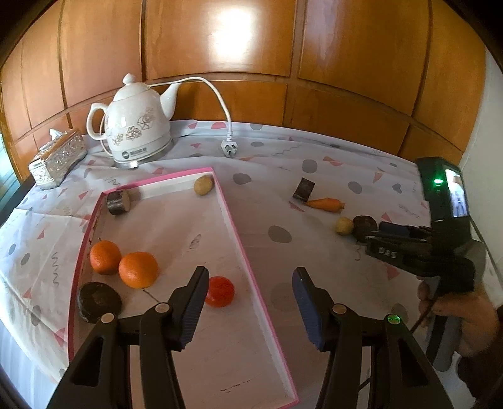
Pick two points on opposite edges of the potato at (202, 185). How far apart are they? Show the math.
Actual size ≈ 3.2 cm
Endpoints: (194, 191), (213, 179)
Size in the image = sqrt((213 - 194)^2 + (191 - 179)^2) = 22 px
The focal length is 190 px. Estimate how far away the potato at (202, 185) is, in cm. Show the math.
Depth = focal length * actual size / size in the image = 190 * 3.2 / 22 = 27.6 cm
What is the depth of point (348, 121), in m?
0.419
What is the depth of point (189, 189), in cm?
28.0
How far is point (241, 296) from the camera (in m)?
0.173
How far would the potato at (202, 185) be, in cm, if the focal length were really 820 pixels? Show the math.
Depth = focal length * actual size / size in the image = 820 * 3.2 / 22 = 119.3 cm
